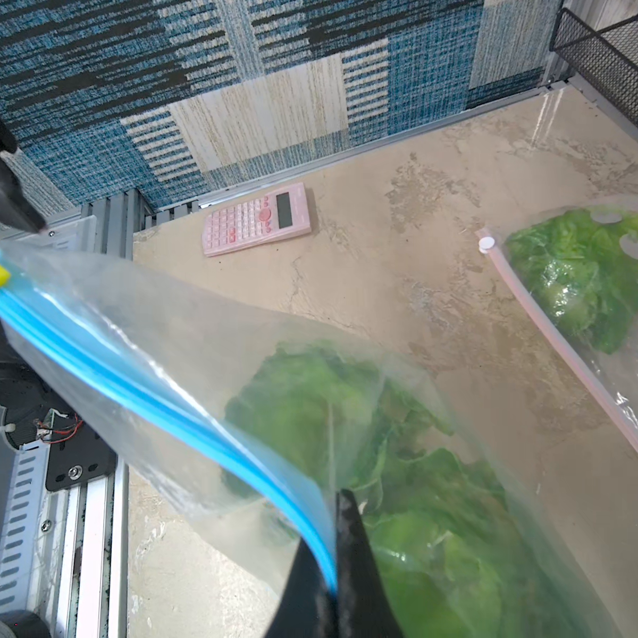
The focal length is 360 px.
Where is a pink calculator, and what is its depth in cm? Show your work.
Pixel: (271, 218)
Edge pixels: (203, 232), (306, 207)
Span in pixels = √((306 − 203)² + (232 − 207)²) = 106 px
Physical span ≈ 15.2 cm
Depth = focal length × physical span / span in pixels = 360 × 15.2 / 106 = 51.6 cm
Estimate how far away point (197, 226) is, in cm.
52.8
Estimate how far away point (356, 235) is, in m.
0.477
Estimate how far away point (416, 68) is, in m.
0.551
